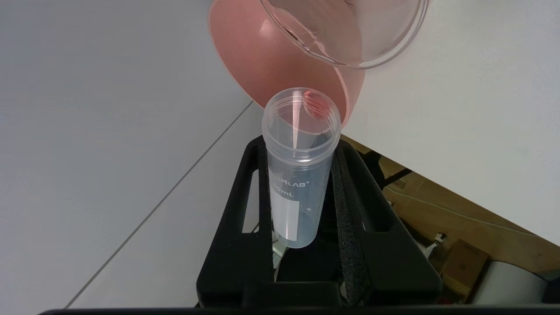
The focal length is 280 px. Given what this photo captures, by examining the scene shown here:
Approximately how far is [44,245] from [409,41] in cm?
41.0

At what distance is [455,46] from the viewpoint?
0.202 metres

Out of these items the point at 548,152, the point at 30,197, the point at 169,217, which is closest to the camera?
the point at 548,152

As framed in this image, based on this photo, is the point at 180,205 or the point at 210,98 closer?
the point at 210,98

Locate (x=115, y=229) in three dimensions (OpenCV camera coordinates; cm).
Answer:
(-21.2, 9.6, 36.6)

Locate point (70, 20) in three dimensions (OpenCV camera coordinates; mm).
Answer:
(-167, -109, 225)

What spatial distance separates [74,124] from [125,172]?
90 mm

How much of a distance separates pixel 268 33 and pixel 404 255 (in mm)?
261

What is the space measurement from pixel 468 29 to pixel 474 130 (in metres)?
0.099

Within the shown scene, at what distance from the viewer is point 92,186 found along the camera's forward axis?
31.3 centimetres

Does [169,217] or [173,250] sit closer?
[169,217]

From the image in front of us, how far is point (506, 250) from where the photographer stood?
5.457 ft

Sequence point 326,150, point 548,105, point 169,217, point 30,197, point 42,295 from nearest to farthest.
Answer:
point 326,150
point 548,105
point 30,197
point 42,295
point 169,217

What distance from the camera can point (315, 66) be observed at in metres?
0.299

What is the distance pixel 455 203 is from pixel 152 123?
1.902 metres

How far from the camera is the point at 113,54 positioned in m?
0.264

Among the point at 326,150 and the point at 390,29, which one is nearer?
the point at 326,150

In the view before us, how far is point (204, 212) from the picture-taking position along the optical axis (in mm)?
519

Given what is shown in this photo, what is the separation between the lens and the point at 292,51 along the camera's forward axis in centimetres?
29.8

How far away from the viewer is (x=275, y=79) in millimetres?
313

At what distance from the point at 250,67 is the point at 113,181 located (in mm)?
209

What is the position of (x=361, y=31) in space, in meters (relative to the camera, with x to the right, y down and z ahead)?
(0.074, -0.108, 0.246)

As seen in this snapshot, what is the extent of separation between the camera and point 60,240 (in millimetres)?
312
